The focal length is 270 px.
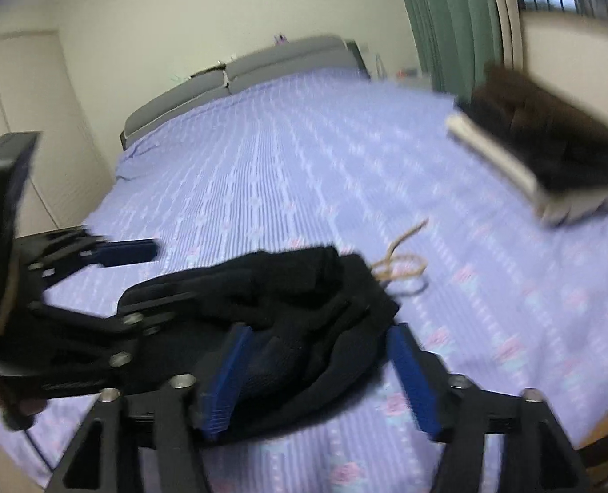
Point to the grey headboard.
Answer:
[245,73]

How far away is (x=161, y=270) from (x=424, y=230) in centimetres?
37.5

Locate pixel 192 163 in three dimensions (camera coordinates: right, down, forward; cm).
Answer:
(-36.4, -26.8, 80.9)

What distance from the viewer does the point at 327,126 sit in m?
0.717

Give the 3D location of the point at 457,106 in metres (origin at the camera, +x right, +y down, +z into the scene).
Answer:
(0.304, -0.287, 0.437)

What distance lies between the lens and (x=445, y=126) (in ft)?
1.742

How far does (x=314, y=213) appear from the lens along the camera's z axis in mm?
378

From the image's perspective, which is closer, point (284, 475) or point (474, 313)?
point (284, 475)

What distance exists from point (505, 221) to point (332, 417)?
0.281m

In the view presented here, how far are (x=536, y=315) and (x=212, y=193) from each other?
56.9cm

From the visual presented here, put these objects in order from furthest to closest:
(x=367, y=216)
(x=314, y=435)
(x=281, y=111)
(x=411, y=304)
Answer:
(x=281, y=111)
(x=367, y=216)
(x=411, y=304)
(x=314, y=435)

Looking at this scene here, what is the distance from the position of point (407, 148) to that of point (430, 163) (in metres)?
0.079

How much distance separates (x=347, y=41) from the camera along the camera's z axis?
5.568 ft

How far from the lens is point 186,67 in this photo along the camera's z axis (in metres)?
1.748

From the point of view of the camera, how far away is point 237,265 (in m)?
0.213

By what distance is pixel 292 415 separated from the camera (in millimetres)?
174

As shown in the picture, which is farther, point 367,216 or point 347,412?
point 367,216

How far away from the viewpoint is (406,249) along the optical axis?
0.913 feet
